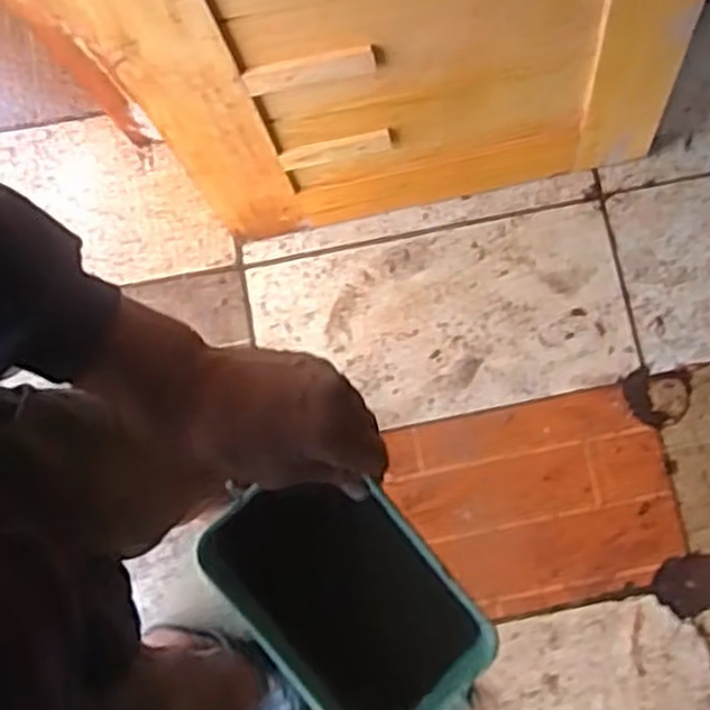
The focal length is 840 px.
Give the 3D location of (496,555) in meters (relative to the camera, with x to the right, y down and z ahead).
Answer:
(0.220, 0.304, 1.322)

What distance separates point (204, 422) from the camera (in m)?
0.47

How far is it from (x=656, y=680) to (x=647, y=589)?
0.13 metres

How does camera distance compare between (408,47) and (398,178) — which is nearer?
(408,47)

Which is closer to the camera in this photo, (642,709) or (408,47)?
(408,47)

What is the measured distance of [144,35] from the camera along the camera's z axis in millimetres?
871

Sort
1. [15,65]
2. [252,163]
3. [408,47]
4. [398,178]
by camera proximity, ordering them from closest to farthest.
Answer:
[408,47], [252,163], [398,178], [15,65]

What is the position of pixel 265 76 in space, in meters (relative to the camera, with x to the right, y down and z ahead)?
(-0.106, -0.330, 0.975)

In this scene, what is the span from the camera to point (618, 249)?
52.80 inches

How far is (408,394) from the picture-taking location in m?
1.35

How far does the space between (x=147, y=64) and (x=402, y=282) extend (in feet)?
1.91

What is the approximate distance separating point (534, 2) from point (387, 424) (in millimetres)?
693

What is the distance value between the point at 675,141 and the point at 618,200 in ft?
0.46

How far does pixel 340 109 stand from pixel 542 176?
41.8 cm

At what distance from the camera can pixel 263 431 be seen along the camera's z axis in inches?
19.09

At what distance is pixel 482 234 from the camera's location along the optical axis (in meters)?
1.36

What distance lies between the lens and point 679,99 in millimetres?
1328

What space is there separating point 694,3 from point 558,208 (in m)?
0.47

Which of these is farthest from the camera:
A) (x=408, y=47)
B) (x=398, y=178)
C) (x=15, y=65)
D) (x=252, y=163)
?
(x=15, y=65)

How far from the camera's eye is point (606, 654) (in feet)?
4.23

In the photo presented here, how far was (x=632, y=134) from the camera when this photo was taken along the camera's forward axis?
49.40 inches

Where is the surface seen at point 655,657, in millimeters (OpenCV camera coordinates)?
(453, 450, 1283)
